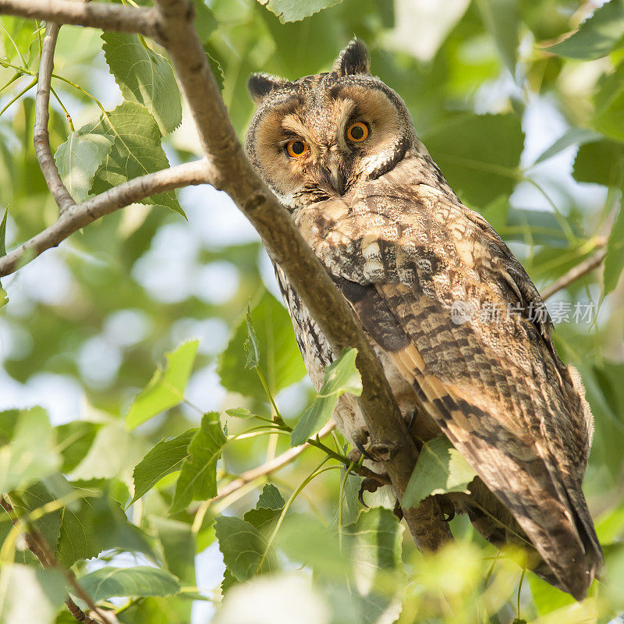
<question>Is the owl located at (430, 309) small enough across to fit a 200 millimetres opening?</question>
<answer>Yes.</answer>
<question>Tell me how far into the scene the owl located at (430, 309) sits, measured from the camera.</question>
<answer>Around 572 millimetres.</answer>
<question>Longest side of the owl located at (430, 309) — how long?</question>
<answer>Around 330 millimetres.</answer>
